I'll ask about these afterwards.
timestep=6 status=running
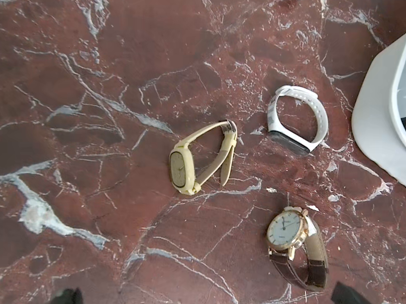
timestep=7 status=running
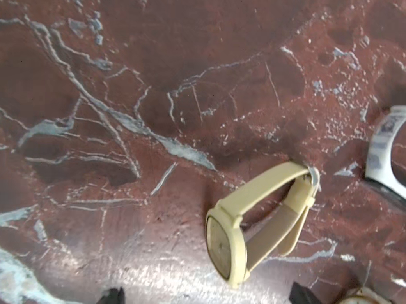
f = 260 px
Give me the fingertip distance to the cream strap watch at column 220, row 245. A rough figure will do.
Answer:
4 cm
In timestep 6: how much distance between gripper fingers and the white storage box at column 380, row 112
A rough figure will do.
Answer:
25 cm
